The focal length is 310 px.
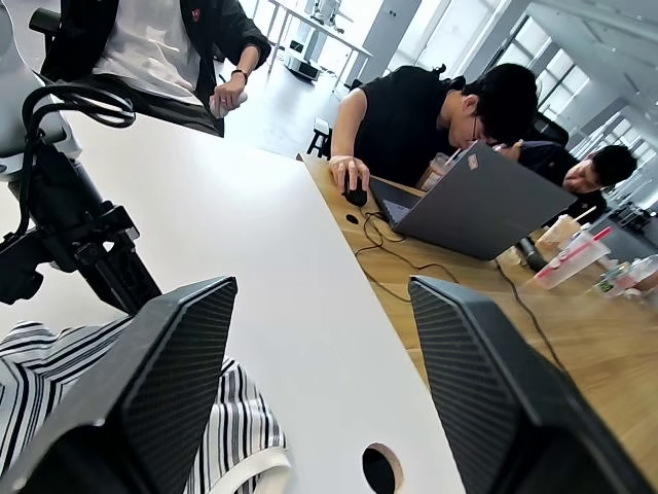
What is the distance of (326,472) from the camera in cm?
28.1

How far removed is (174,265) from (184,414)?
1.081 feet

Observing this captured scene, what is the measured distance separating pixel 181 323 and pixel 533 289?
0.971 metres

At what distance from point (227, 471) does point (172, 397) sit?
0.755 ft

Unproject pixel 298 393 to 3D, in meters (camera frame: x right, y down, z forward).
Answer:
(-0.029, 0.132, 0.322)

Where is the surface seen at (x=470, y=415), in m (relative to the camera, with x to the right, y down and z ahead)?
(0.031, 0.032, 0.067)

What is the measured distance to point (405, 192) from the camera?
89.1 cm

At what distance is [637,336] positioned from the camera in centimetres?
98.9

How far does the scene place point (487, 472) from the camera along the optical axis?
6.1cm

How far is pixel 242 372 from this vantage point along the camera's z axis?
1.012 ft

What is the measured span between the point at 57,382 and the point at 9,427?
3.8 centimetres

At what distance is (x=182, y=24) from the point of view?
1029 mm

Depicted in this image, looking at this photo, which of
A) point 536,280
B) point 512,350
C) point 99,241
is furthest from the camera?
point 536,280

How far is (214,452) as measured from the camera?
25.2 cm

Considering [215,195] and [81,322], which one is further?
[215,195]

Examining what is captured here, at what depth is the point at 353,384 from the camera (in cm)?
36.1

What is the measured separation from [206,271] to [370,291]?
0.252 metres

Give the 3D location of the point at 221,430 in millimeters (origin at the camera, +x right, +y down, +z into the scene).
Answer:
(-89, 139, 264)

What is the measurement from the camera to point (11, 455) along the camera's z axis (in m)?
0.193

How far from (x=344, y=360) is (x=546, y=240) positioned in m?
1.164

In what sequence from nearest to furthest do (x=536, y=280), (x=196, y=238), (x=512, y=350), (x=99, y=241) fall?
1. (x=512, y=350)
2. (x=99, y=241)
3. (x=196, y=238)
4. (x=536, y=280)

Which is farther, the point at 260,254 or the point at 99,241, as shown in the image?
the point at 260,254

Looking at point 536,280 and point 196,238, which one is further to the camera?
point 536,280
